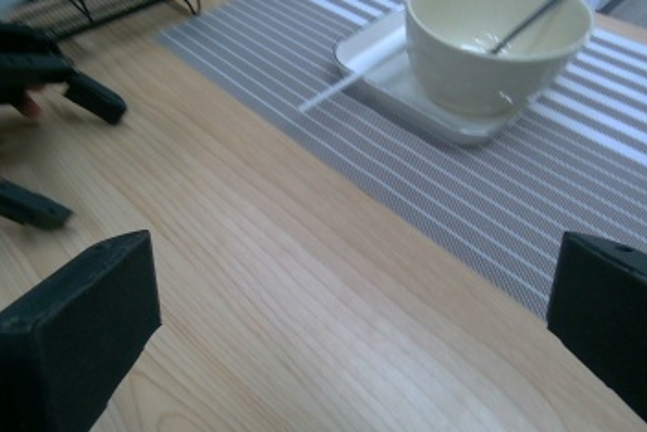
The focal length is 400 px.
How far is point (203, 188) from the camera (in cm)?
26.5
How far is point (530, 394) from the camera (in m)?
0.189
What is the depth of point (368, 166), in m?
0.273
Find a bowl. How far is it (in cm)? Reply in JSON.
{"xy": [480, 83], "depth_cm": 25.3}
